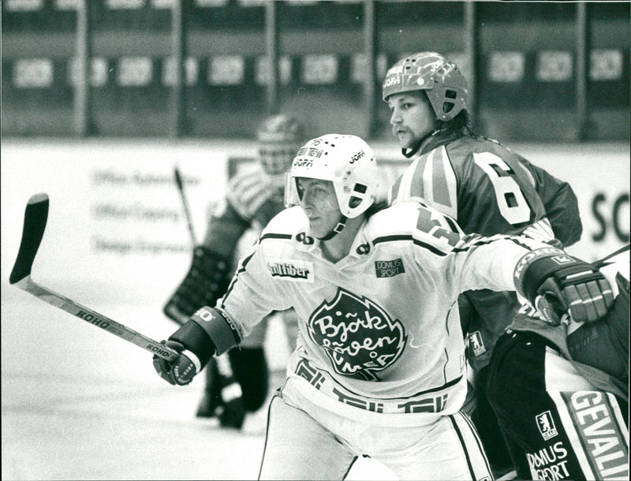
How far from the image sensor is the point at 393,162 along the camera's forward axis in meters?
9.62

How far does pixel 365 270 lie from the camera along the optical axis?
4.91 m

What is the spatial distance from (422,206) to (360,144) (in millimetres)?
211

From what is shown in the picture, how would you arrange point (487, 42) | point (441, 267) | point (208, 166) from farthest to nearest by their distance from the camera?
point (208, 166) → point (487, 42) → point (441, 267)

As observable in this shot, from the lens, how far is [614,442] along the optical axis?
4797 mm

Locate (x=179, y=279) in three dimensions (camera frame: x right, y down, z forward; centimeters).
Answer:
(-73, 21, 1172)

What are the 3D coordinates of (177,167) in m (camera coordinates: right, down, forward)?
(-0.74, -0.39, 11.77)

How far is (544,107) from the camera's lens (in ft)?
32.9

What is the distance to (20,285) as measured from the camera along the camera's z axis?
4941 mm

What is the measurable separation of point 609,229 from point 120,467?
3.10 m

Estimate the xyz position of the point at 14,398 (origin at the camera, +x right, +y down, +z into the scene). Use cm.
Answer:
(-138, 73, 1003)

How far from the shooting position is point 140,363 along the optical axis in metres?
10.9

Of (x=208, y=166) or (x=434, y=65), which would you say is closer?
(x=434, y=65)

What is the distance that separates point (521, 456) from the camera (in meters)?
5.60

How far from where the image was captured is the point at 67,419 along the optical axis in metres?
9.16

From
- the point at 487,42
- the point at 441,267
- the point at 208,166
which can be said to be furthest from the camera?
the point at 208,166

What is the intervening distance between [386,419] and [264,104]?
6507 mm

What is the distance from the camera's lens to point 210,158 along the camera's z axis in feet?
38.1

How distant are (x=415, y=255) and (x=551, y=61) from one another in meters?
5.21

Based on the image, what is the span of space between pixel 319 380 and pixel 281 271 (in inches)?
11.1

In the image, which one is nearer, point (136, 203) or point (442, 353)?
point (442, 353)

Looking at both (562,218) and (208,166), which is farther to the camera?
(208,166)

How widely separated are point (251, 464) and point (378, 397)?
2.94 meters
